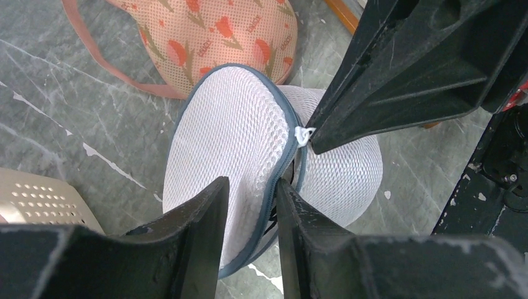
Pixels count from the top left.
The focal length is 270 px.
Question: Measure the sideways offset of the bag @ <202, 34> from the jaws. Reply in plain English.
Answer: Approximately 6.6 centimetres left.

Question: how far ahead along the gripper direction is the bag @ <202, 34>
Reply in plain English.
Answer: About 21.8 centimetres along the axis.

